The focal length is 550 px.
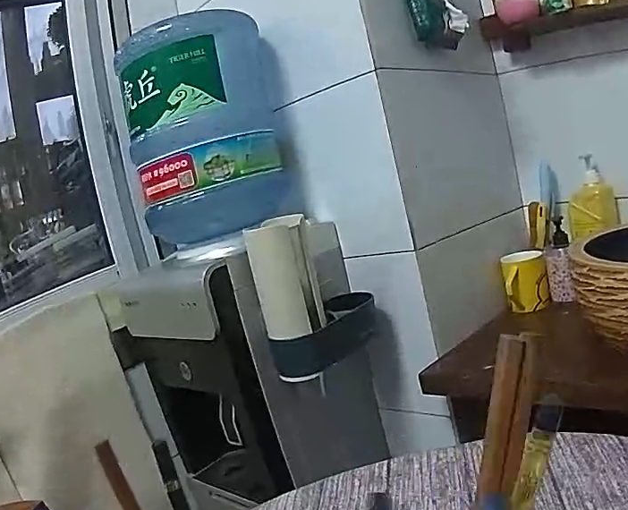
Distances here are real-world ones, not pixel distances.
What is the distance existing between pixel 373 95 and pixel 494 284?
433mm

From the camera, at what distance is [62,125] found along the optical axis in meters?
1.058

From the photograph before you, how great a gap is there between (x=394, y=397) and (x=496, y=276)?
12.05 inches

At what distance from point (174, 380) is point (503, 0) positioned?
3.066ft

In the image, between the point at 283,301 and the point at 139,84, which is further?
the point at 139,84

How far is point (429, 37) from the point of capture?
2.910 ft

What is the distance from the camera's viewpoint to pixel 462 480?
50.1 centimetres

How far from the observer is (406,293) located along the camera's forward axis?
899 millimetres

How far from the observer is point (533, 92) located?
1.045m

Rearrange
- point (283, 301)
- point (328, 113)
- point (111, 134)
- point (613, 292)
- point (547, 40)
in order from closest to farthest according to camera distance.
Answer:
point (613, 292) < point (283, 301) < point (328, 113) < point (547, 40) < point (111, 134)

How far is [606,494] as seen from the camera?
40.4cm

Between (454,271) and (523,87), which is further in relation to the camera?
(523,87)

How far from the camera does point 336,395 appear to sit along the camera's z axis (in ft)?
3.062

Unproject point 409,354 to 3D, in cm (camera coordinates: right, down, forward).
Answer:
(16.4, 17.2, 92.9)

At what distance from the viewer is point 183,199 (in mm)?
867

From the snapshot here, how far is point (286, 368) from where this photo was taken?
807 mm

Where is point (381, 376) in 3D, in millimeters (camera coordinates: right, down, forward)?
(123, 222, 988)

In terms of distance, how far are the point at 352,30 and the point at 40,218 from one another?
68.2 centimetres

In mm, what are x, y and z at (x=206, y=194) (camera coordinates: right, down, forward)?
(-173, -99, 868)

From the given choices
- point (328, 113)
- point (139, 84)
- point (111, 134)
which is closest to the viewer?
point (139, 84)

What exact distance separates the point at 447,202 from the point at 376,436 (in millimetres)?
458

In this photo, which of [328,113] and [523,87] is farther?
[523,87]

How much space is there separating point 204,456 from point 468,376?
554 millimetres
